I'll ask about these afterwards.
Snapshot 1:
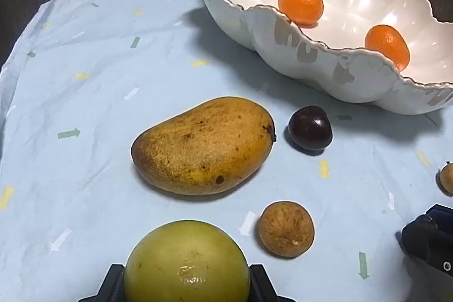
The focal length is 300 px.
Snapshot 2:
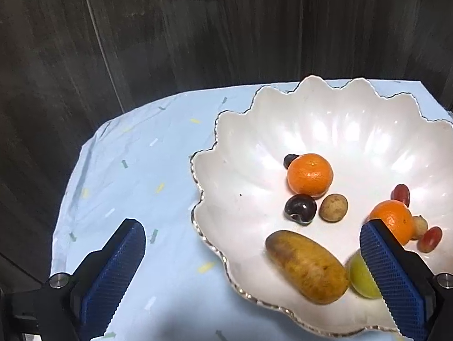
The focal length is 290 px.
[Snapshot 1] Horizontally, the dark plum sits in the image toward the right.
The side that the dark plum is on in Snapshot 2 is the right.
